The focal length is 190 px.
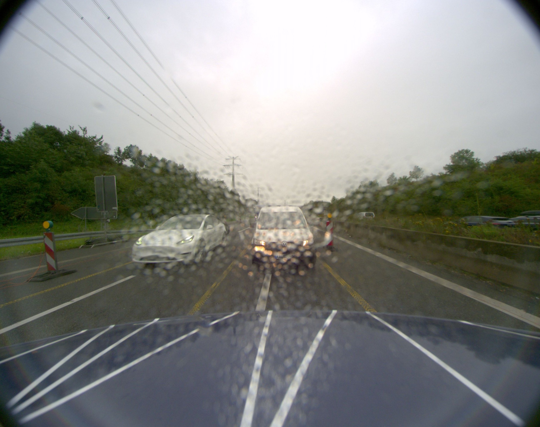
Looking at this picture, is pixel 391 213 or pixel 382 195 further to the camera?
pixel 382 195

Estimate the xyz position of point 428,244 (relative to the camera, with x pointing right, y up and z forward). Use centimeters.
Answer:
(474, -85, 569)

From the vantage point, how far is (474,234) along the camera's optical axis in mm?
5771

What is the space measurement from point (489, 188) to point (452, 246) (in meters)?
52.3

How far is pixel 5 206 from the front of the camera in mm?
20158

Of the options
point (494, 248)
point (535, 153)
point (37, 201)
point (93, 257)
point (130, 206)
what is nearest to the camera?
point (494, 248)

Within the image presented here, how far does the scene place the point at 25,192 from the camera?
71.3 feet

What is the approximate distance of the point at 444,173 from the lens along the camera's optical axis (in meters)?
52.2

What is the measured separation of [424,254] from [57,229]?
3285 cm

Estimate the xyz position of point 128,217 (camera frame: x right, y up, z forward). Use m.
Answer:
(-21.13, -0.24, 28.11)

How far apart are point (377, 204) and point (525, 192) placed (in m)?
29.3

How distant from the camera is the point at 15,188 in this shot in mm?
21136

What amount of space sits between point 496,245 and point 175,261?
8.25 meters

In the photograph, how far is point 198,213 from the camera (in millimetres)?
41355

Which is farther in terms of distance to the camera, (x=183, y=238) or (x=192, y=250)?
(x=183, y=238)

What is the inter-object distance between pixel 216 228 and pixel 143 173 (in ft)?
130

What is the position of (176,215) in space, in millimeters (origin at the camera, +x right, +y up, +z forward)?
(-17411, 40, 34981)

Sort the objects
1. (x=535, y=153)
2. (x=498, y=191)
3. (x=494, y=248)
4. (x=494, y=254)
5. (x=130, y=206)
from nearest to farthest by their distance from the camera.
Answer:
(x=494, y=254) → (x=494, y=248) → (x=130, y=206) → (x=498, y=191) → (x=535, y=153)

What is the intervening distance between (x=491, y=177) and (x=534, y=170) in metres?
6.37

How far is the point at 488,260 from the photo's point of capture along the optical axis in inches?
158

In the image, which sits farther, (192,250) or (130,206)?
(130,206)

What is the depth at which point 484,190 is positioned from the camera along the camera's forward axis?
3921 cm

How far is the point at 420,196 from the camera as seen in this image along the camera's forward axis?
50922 millimetres
